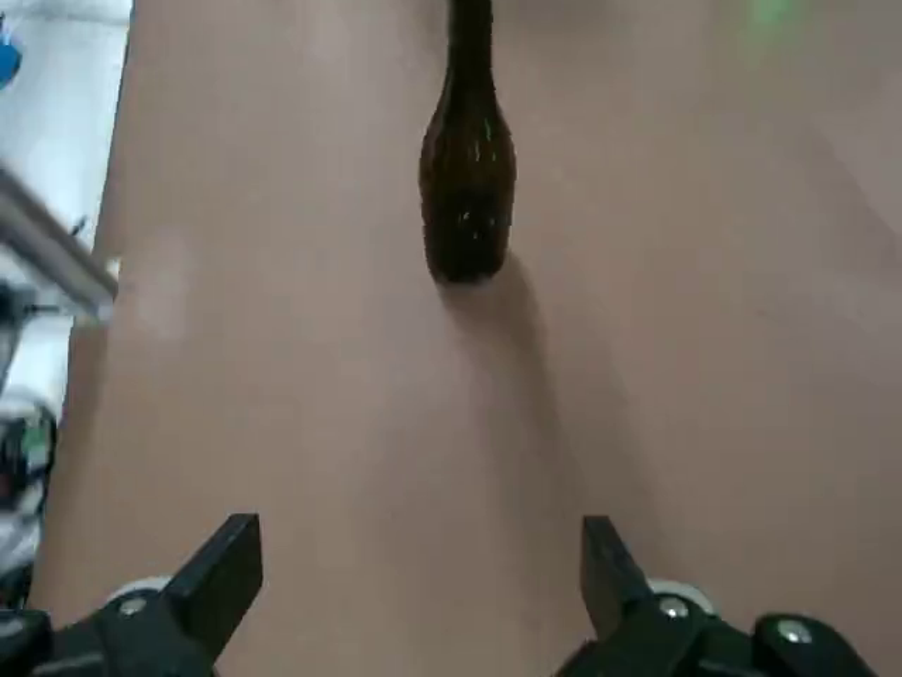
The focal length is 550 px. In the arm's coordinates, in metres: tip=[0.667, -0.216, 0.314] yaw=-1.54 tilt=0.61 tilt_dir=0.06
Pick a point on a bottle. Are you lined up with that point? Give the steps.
Bottle: at (467, 182)
Spot straight below the gripper: (458, 592)
Error right in the picture ≈ 0.010 m
Error up in the picture ≈ 0.300 m
Picture right, in the arm's axes = (cos(yaw), sin(yaw)) = (cos(-1.54), sin(-1.54)) = (0.031, -1.000)
Picture up, in the arm's axes = (-sin(yaw), cos(yaw)) = (1.000, 0.031)
Move = error right × picture right + error up × picture up = 0.010 × (0.031, -1.000) + 0.300 × (1.000, 0.031) = (0.300, -0.001) m
New position = tip + move = (0.667, -0.216) + (0.300, -0.001) = (0.967, -0.217) m
Length of the move = √(0.300² + (-0.001)²) = 0.300 m
Lined up (within 0.02 m)? 0.300 ≥ 0.02, so no
